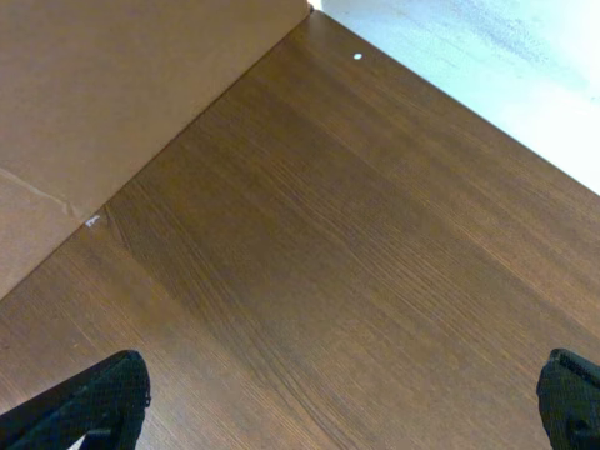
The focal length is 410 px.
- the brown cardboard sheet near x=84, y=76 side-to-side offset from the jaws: left 26.1 centimetres
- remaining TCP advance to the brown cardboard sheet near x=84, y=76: 34.5 centimetres
